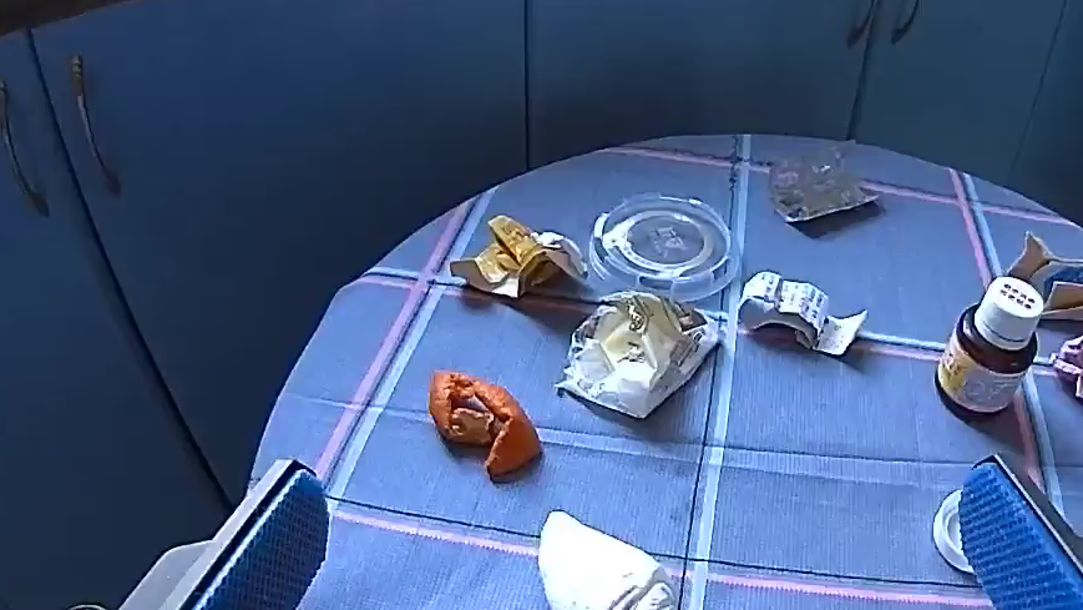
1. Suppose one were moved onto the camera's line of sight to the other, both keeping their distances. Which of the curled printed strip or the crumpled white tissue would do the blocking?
the crumpled white tissue
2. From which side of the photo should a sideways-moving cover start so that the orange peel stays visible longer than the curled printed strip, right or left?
right
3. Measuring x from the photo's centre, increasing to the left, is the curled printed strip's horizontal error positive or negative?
negative
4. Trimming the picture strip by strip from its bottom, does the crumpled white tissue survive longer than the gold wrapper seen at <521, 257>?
no
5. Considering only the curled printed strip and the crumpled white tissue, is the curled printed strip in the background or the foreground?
the background
